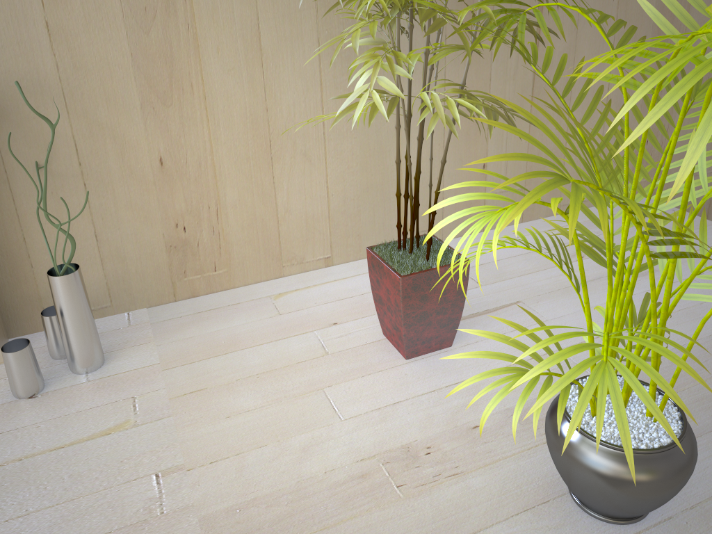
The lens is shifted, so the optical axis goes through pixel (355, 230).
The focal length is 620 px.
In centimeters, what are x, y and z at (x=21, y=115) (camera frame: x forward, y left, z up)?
(161, 88, 30)

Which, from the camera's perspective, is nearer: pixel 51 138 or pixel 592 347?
pixel 592 347

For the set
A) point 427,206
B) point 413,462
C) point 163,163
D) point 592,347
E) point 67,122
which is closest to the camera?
point 592,347

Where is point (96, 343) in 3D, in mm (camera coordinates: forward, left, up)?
(1623, 685, -298)

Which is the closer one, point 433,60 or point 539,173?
point 539,173

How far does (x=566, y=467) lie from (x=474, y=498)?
207mm

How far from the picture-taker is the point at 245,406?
58.3 inches

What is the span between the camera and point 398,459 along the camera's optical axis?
4.27 ft

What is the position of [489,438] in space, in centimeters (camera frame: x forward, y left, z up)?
(135, -29, -46)

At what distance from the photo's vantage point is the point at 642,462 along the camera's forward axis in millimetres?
1017

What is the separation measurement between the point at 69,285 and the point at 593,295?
1.49 m

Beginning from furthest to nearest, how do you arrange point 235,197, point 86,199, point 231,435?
point 235,197 → point 86,199 → point 231,435

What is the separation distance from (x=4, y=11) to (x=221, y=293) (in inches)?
38.9

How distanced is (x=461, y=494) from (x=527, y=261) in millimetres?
1074

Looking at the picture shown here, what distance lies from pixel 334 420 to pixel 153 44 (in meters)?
1.10

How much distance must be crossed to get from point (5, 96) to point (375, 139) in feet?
3.52

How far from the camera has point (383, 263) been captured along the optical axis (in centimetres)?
156

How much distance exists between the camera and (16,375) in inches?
59.4

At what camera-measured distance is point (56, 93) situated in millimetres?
1626

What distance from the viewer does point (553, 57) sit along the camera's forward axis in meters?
2.23

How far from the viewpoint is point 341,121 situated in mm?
1981

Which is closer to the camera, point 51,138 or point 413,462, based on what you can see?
point 413,462

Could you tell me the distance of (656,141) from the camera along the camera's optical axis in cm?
106
